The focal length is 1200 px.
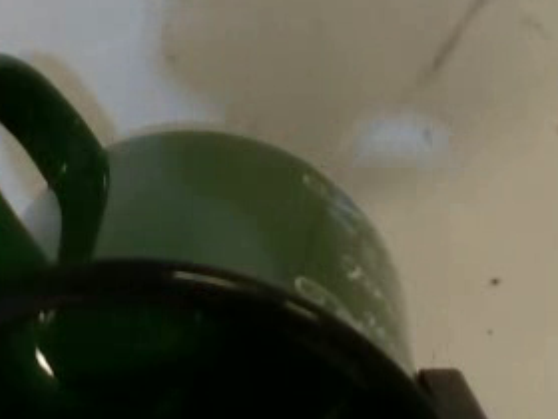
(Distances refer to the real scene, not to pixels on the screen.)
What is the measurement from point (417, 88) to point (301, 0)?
0.029 m

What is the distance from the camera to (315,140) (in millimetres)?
248

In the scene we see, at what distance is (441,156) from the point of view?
0.808ft

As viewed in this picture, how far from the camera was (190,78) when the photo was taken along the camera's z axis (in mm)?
249

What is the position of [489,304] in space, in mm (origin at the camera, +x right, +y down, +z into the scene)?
(43, 20, 251)

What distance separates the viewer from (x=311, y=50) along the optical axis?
0.245m

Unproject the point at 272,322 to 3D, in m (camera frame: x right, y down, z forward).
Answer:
(-0.001, 0.014, 0.145)

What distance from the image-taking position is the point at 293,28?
0.802 ft

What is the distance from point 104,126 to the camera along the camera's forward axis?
0.829 ft

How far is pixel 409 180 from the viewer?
24.8 cm

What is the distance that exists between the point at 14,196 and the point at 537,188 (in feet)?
0.360

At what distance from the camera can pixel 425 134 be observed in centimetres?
24.6

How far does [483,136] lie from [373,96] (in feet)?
0.076

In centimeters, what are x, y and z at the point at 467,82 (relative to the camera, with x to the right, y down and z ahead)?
(3.7, -2.5, 24.3)

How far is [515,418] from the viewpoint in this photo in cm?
25.5

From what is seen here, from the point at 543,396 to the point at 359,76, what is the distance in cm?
7.6

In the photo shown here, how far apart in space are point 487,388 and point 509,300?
0.76 inches
